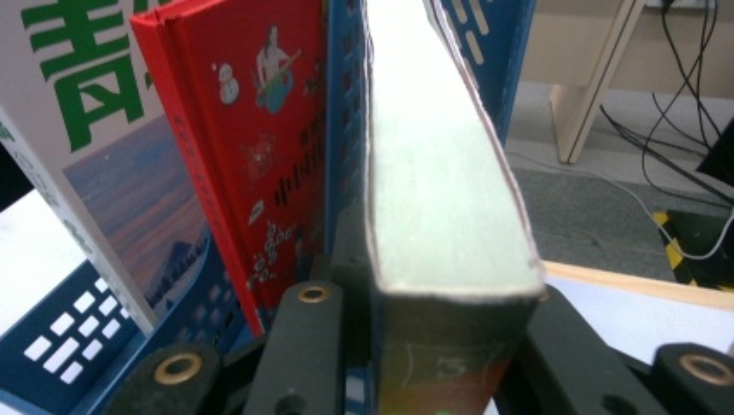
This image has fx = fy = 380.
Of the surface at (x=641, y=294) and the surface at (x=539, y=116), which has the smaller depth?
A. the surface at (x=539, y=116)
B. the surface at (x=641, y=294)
B

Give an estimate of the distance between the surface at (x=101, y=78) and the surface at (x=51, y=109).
2.4 cm

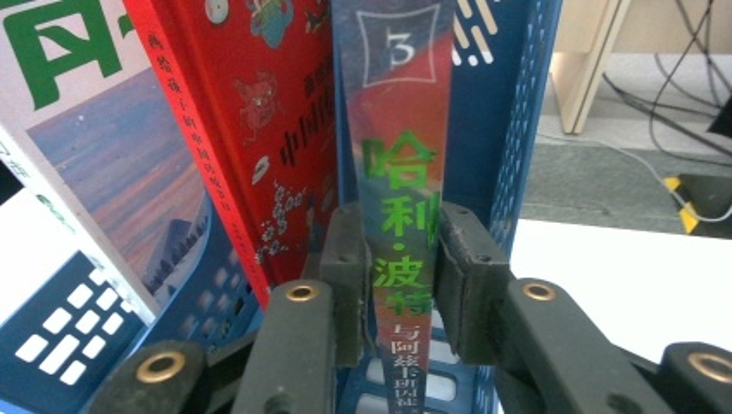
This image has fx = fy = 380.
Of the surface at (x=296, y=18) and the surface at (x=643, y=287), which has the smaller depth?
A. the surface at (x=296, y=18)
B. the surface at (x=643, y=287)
A

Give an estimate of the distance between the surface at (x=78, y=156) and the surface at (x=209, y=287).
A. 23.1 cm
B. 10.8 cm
B

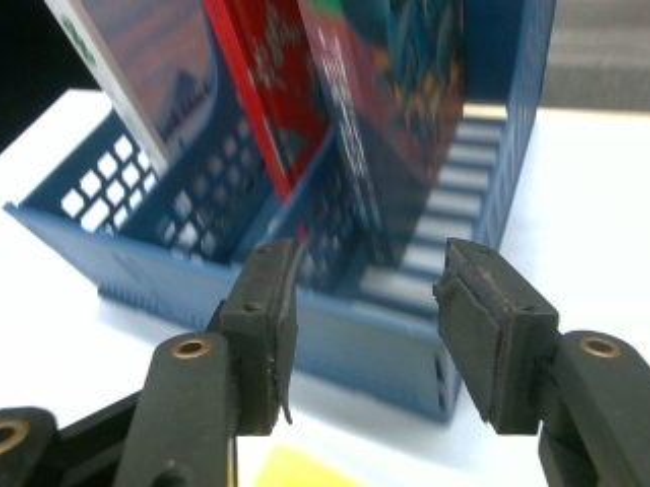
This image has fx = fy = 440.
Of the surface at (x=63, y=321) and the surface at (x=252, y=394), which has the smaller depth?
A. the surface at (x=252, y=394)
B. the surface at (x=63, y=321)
A

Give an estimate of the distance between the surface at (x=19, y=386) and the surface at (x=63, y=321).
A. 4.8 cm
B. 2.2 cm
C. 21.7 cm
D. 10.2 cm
A

